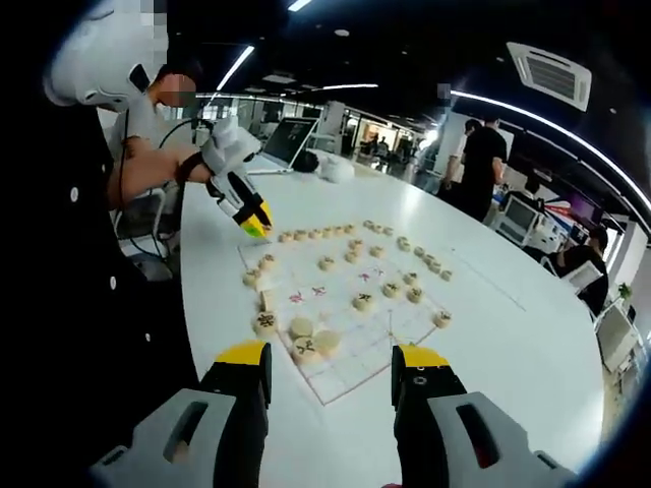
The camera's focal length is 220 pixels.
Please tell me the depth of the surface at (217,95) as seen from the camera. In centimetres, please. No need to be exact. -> 419
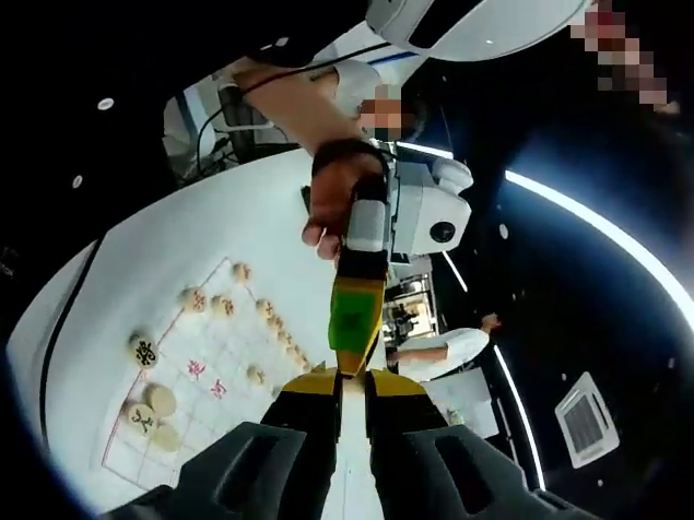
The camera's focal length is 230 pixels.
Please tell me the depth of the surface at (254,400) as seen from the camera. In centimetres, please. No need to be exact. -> 26
